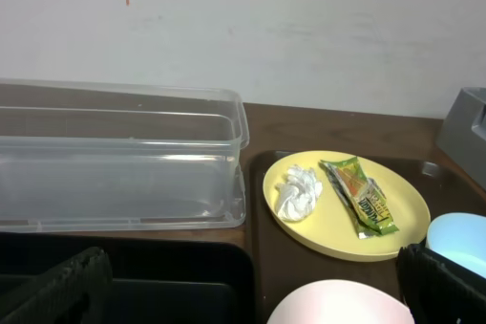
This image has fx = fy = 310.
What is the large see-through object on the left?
A clear plastic container
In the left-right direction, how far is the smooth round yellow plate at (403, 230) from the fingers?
Approximately 161 millimeters to the right.
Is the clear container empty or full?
It looks empty
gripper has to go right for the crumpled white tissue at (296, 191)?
Yes
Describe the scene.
A dark brown table stands against a pale wall, with a clear plastic container and a black bin on the left. On the right, a brown tray holds a yellow plate with a crumpled white tissue and a green wrapper on it, along with a pale pink dish and a light blue one. Dark gripper parts show at the lower edges, and a grey object sits at the far right.
